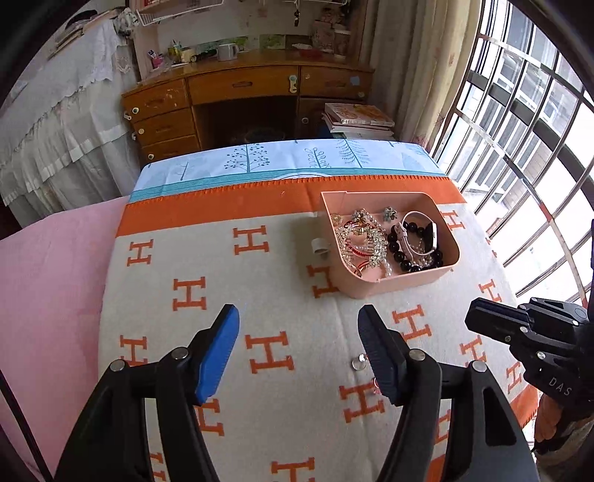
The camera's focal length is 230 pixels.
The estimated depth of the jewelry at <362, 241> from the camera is 286 millimetres.
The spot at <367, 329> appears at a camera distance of 102 millimetres.
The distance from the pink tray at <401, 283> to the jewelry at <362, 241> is 75 millimetres.
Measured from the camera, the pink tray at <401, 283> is 249 millimetres away.
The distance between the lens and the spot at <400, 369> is 68 millimetres.
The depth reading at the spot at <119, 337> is 217 millimetres.
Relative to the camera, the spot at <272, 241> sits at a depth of 303 millimetres.
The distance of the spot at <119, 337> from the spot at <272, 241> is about 251 millimetres.
